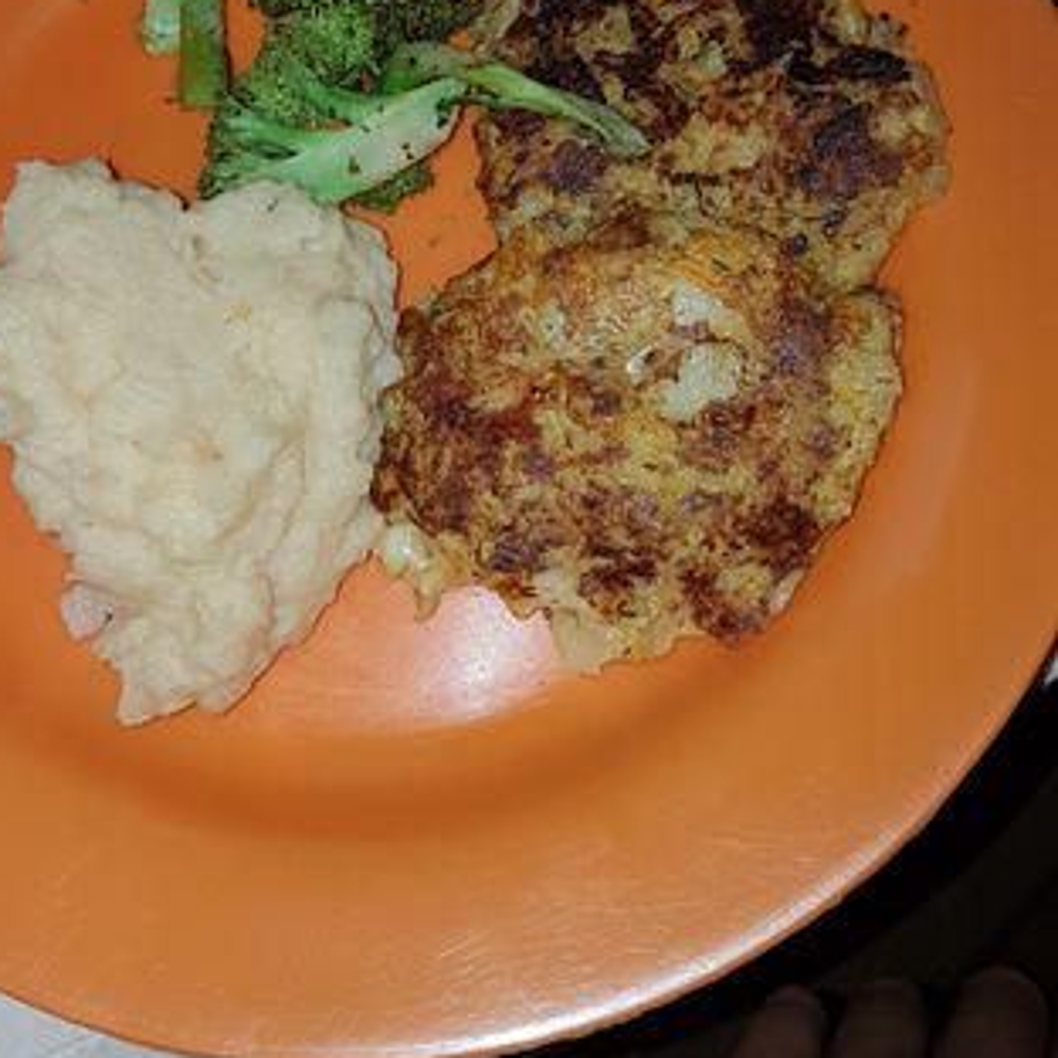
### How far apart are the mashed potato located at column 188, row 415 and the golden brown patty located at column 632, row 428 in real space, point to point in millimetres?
83 mm

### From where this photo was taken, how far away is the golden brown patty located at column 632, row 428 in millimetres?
435 mm

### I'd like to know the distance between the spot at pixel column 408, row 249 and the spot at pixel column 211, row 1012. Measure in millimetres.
155 mm

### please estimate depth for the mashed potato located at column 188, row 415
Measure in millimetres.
445 mm

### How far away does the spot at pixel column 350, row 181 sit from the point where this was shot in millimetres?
471 mm

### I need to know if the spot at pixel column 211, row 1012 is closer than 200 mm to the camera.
no

